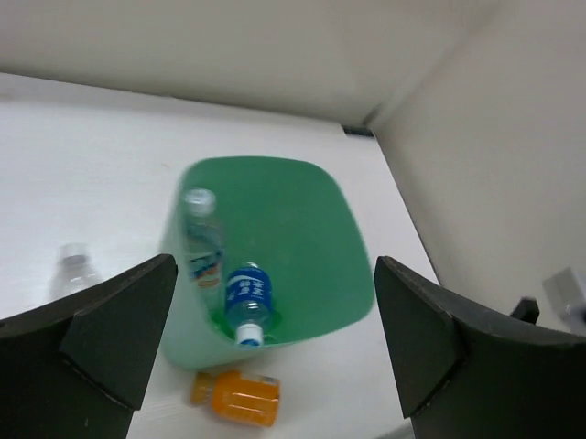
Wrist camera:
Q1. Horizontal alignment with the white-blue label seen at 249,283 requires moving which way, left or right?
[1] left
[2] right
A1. [1]

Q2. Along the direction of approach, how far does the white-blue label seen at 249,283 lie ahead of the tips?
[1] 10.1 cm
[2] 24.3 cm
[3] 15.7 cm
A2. [3]

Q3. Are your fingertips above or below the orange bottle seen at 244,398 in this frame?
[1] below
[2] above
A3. [2]

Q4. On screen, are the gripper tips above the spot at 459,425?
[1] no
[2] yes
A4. [2]

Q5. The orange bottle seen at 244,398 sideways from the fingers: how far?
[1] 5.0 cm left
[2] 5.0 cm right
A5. [1]

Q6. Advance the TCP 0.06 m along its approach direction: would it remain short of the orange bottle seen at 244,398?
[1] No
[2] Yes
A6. [1]

